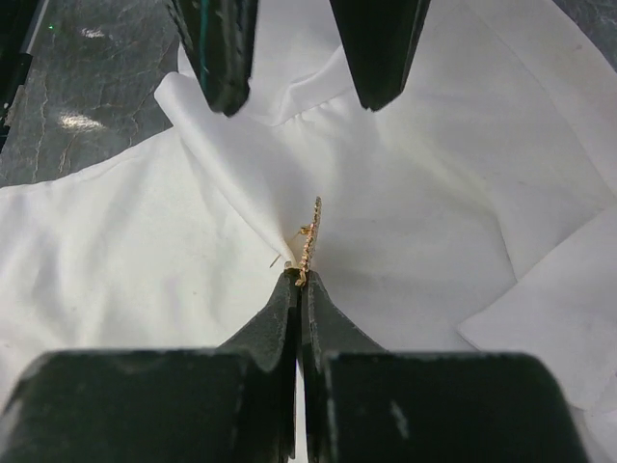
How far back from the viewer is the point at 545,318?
0.160m

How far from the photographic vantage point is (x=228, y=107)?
0.267 ft

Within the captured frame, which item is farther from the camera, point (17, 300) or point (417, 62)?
point (17, 300)

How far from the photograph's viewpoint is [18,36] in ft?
1.024

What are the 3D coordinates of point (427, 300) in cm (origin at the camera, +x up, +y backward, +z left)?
(-3.1, -17.4, -5.6)

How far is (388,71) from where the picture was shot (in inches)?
4.07

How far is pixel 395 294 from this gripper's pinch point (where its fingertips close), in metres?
0.053

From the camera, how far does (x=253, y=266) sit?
0.201 metres

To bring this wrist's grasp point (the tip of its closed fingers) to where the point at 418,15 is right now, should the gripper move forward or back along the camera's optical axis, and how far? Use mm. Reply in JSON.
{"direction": "back", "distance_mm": 53}

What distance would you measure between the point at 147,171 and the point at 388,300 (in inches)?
6.68

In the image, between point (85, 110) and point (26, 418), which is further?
point (85, 110)

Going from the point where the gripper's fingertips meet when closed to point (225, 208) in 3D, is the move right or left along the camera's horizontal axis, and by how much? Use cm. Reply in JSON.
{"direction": "left", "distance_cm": 4.5}

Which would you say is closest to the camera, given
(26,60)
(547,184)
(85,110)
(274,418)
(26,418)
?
(26,418)

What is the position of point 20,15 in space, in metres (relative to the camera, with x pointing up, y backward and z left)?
(0.182, -0.315, 0.240)

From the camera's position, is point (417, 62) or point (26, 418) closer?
point (26, 418)

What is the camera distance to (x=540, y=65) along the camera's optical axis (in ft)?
0.626

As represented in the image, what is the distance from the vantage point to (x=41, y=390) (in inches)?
1.27

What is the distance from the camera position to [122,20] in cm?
29.1

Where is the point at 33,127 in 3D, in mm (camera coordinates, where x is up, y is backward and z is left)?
(80, -284, 208)

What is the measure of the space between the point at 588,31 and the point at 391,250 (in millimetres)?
154

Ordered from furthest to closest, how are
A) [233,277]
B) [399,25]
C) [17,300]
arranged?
[17,300]
[233,277]
[399,25]

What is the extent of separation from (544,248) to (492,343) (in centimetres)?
4.9

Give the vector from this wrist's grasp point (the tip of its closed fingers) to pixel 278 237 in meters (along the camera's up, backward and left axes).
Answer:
(0.018, -0.017, 0.011)

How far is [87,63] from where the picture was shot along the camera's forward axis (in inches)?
11.34

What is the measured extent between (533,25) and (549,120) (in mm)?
59

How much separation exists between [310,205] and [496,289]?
0.097 metres

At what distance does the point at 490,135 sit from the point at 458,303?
0.279 ft
